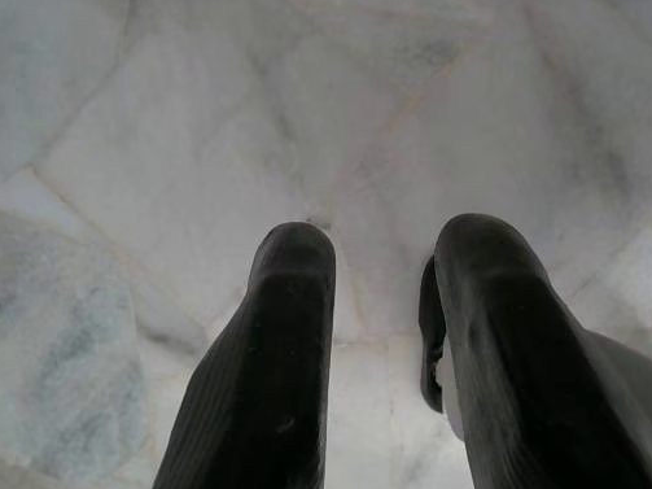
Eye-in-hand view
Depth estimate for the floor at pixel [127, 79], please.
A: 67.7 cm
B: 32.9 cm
A
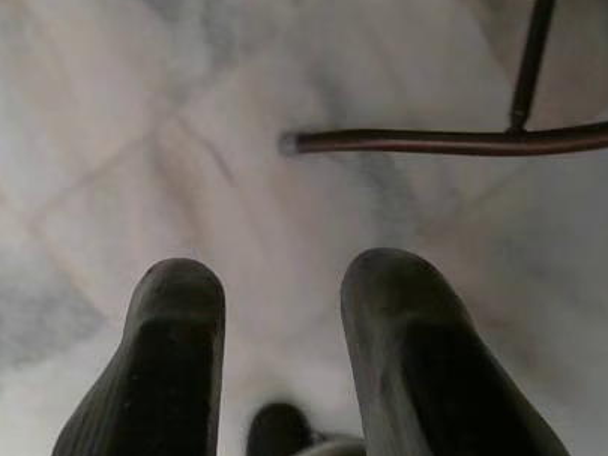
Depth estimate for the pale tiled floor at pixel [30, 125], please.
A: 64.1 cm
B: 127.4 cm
A
